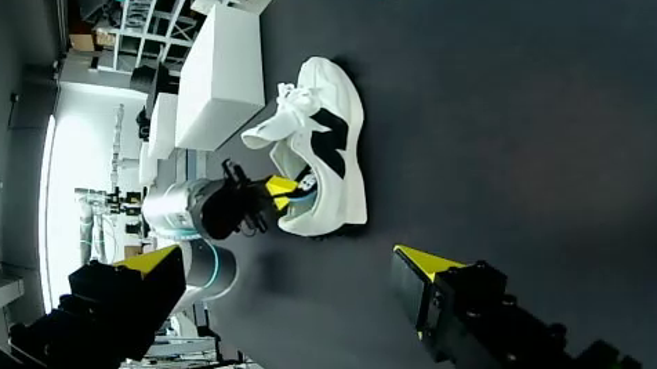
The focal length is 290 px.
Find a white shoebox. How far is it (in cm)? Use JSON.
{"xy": [220, 84], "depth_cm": 64.5}
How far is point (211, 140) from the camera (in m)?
0.881
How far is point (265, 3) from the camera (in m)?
2.719
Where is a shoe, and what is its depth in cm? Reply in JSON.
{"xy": [315, 126], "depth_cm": 40.2}
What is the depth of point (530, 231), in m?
0.206
